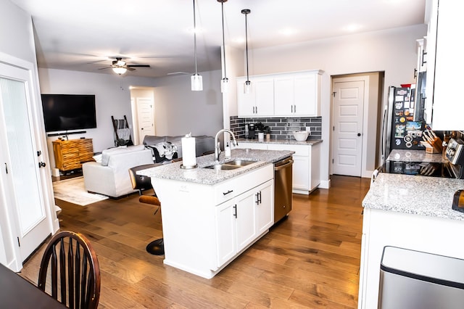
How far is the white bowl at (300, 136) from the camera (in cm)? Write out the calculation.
Edges: (292, 133), (309, 133)
Actual size ≈ 28.2 cm
Size in the image = 309 - 292 = 17 px
Focal length ≈ 300 px
Distance from the camera = focal length × actual size / size in the image = 300 × 28.2 / 17 = 497.6 cm
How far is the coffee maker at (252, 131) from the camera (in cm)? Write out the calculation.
Edges: (251, 123), (251, 139)
Actual size ≈ 30.3 cm
Size in the image = 139 - 123 = 16 px
Distance from the camera = focal length × actual size / size in the image = 300 × 30.3 / 16 = 568.1 cm
